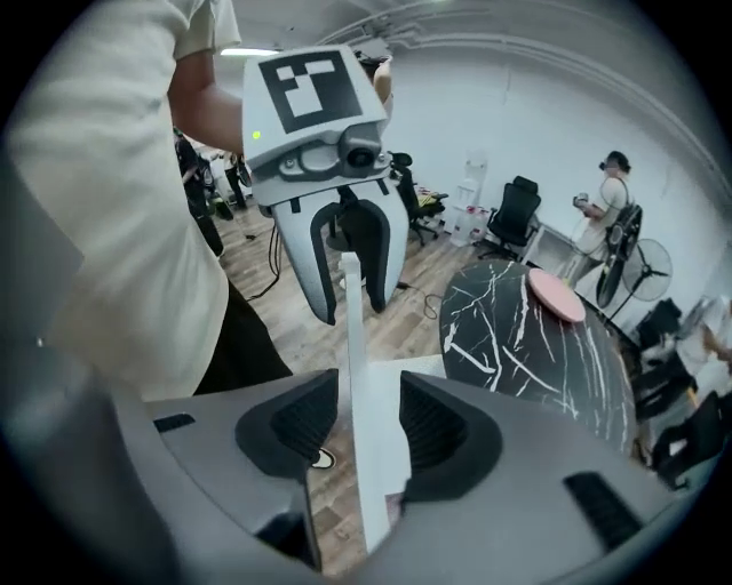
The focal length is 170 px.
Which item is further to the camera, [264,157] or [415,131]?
[415,131]

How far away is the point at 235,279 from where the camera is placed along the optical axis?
1.42 meters

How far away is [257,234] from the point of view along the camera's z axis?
2.06m

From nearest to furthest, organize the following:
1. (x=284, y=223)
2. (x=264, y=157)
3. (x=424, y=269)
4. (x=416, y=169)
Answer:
(x=264, y=157), (x=284, y=223), (x=424, y=269), (x=416, y=169)

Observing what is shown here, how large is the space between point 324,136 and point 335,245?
6.382 feet

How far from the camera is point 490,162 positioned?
5.660ft

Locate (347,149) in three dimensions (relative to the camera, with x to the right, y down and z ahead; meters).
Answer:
(-0.013, -0.086, 0.088)

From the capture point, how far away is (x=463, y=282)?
1.477 feet

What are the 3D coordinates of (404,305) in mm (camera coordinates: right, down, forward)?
(278, 120, 1324)

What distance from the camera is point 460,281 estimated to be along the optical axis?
0.45 meters

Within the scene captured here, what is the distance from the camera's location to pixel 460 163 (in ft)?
6.52

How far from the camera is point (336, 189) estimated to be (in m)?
0.12

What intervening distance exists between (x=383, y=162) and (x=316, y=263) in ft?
0.29

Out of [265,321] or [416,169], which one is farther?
[416,169]

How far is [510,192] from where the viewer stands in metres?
1.65

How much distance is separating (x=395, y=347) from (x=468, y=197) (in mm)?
2286

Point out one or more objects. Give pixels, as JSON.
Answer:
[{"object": "backrest", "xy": [353, 343]}]

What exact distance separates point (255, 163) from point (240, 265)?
1.97 metres
